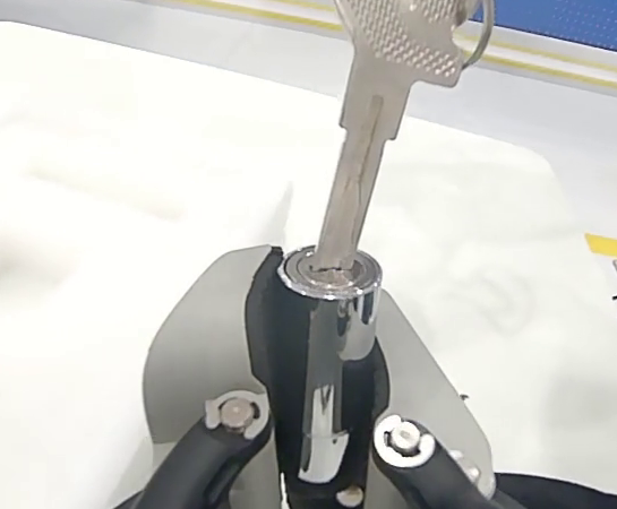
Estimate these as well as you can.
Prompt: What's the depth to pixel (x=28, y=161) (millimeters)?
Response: 328

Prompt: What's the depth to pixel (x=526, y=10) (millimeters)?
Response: 2829

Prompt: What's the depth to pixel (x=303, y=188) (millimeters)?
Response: 434

